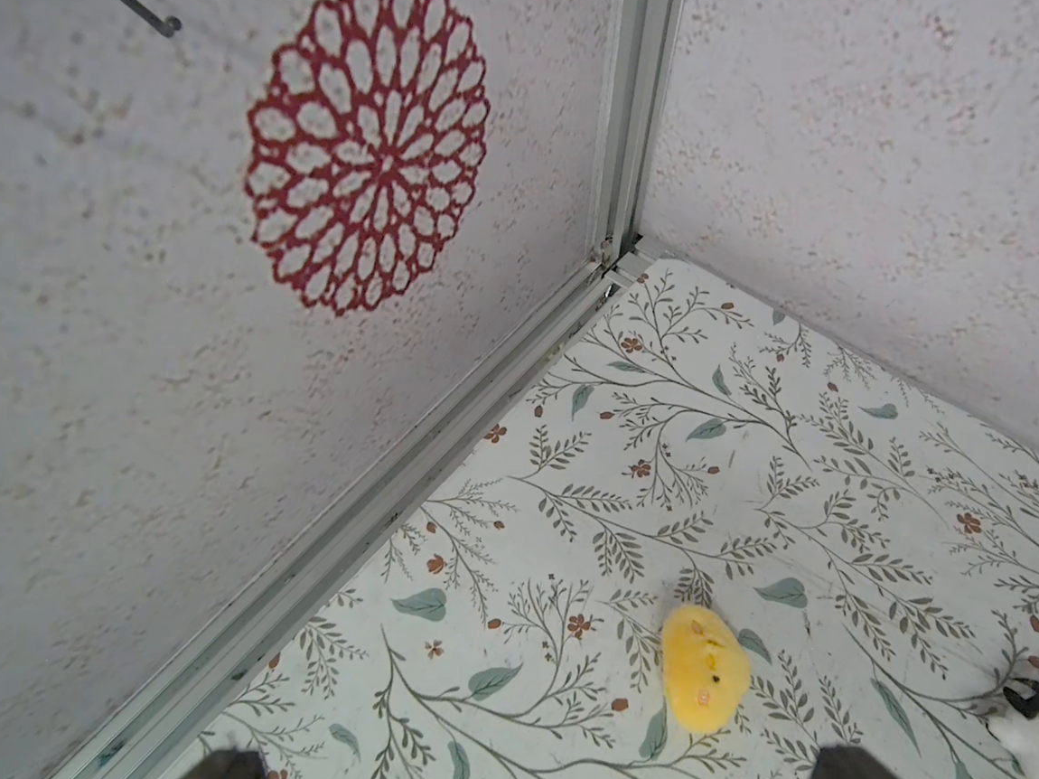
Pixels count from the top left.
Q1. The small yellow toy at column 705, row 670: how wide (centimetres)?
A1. 4.7 cm wide.

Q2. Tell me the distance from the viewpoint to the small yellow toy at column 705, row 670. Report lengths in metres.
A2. 0.327 m.

